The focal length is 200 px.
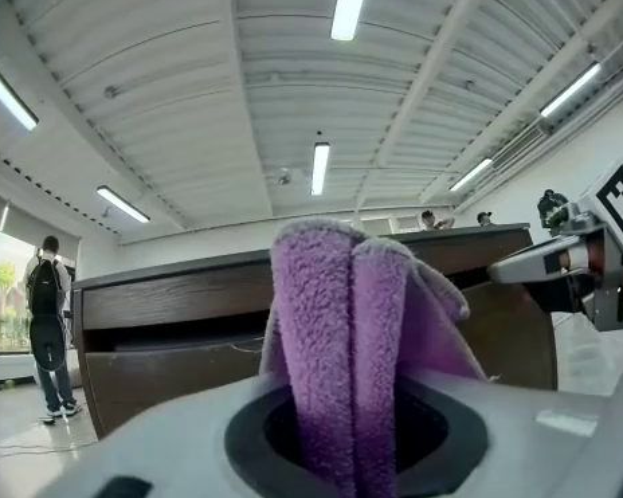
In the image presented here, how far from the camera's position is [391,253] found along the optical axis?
7.0 centimetres

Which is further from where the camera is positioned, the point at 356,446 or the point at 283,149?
the point at 283,149

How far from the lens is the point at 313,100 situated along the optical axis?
6.899 ft

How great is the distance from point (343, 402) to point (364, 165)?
3.786m

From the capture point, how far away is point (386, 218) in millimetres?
4838

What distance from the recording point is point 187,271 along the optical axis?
21.4cm

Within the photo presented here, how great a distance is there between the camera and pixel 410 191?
4418 millimetres

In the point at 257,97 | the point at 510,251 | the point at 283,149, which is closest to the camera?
the point at 510,251

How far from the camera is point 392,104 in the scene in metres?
2.171

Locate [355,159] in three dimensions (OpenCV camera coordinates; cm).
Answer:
(69.7, -152.2, 320.8)

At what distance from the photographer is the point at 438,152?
3.065 m

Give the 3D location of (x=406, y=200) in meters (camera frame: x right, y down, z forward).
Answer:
(2.375, -1.269, 4.744)

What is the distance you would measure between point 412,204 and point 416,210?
1.043ft

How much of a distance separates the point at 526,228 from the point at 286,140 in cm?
292.9

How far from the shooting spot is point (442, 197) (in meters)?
4.515

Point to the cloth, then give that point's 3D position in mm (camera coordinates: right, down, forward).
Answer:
[357,364], at (17, 44, 69)

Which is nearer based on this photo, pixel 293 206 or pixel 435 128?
pixel 435 128

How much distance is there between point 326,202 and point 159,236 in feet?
12.780
